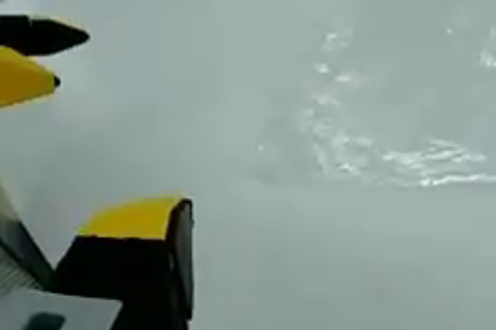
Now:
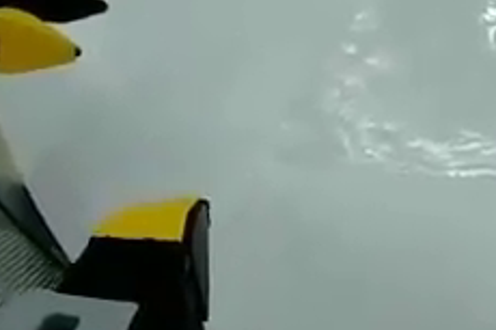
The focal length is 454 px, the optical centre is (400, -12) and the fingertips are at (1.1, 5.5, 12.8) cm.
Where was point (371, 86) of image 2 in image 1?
[345, 103]
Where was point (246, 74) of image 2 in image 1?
[224, 98]
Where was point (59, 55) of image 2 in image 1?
[40, 86]
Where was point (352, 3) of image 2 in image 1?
[324, 23]
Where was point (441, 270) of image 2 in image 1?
[418, 277]
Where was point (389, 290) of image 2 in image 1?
[369, 299]
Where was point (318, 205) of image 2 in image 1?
[296, 221]
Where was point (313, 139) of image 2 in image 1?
[289, 157]
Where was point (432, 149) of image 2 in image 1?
[405, 161]
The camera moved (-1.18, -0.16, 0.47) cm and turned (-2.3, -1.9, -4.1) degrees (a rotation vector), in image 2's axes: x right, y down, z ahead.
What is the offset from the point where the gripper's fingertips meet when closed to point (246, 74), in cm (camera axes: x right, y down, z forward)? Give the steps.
Same point in image 1: (224, 98)
Lens distortion: too large to triangulate
Estimated depth ≈ 28.4 cm
Right of the camera ≈ -10.1 cm
Down from the camera ≈ 5.7 cm
From the fingertips = (right, down, depth) - fingertips = (-10.1, 5.7, 28.4) - (1.1, 5.5, 12.8) = (-11.2, 0.2, 15.6) cm
Between the fingers? no
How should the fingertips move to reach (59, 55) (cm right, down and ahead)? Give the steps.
Same point in image 1: (40, 86)
Lens distortion: too large to triangulate
Estimated depth ≈ 17.2 cm
Right of the camera ≈ -16.4 cm
Down from the camera ≈ 3.2 cm
From the fingertips = (right, down, depth) - fingertips = (-16.4, 3.2, 17.2) - (1.1, 5.5, 12.8) = (-17.5, -2.3, 4.4) cm
Between the fingers? no
